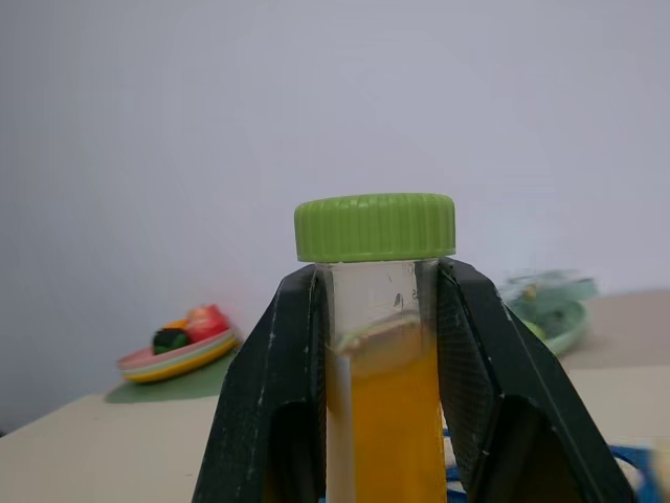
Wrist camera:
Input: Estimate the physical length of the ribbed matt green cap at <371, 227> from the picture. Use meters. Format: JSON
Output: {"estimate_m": 0.032}
